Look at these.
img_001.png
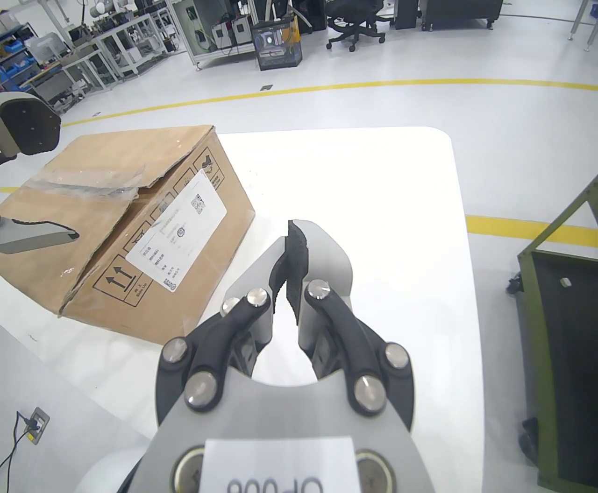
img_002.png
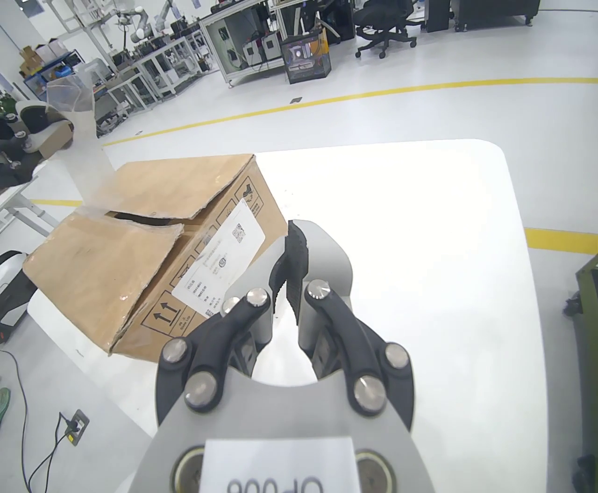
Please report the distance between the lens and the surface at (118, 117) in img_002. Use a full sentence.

The range from the camera to the surface at (118, 117) in img_002 is 416.3 cm.

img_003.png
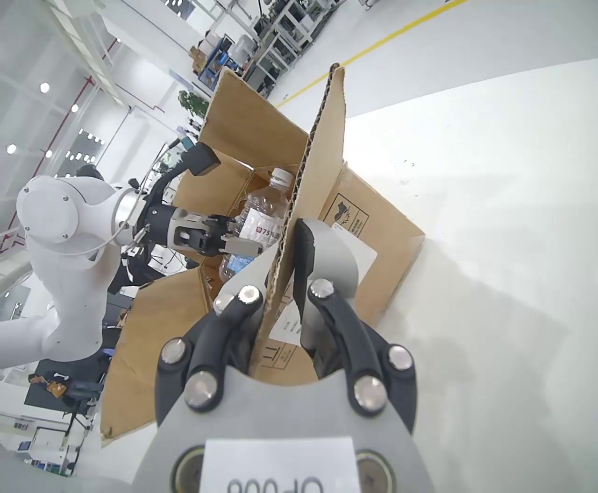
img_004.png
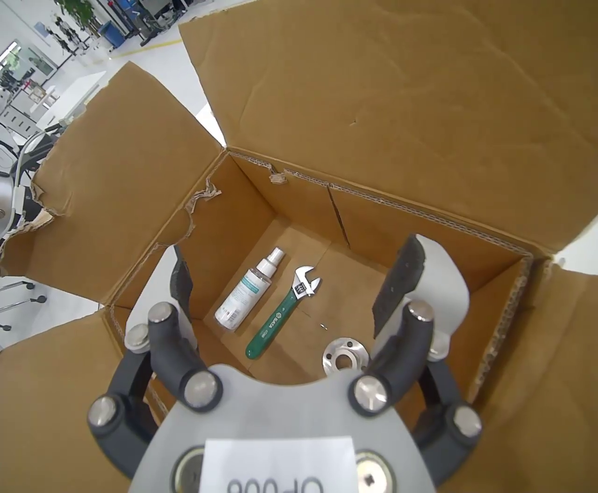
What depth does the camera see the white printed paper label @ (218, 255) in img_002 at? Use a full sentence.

The white printed paper label @ (218, 255) in img_002 appears at a camera distance of 24.6 cm.

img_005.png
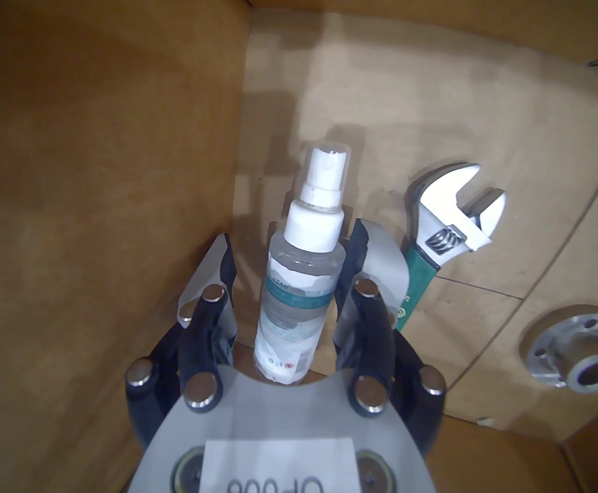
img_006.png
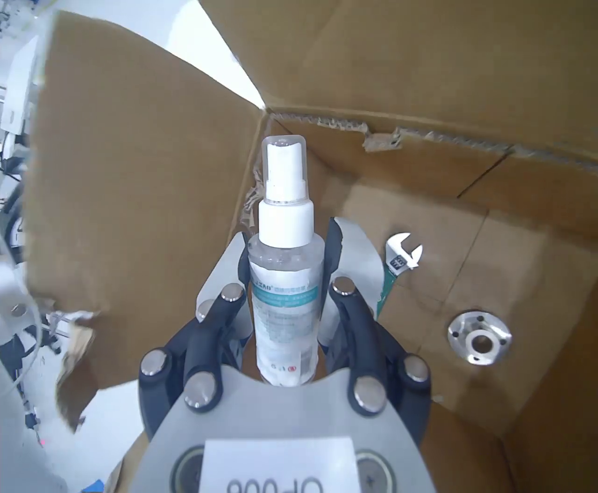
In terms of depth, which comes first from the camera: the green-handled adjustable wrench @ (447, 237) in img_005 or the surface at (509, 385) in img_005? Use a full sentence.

Of the green-handled adjustable wrench @ (447, 237) in img_005 and the surface at (509, 385) in img_005, nearest the camera position is the green-handled adjustable wrench @ (447, 237) in img_005.

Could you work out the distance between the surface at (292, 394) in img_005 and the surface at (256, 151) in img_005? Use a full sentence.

The surface at (292, 394) in img_005 and the surface at (256, 151) in img_005 are 11.3 cm apart.

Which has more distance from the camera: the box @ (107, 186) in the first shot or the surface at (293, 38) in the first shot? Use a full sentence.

As for the surface at (293, 38) in the first shot and the box @ (107, 186) in the first shot, the farther away is the surface at (293, 38) in the first shot.

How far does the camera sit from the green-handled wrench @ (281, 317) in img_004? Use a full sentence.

The depth of the green-handled wrench @ (281, 317) in img_004 is 31.5 cm.

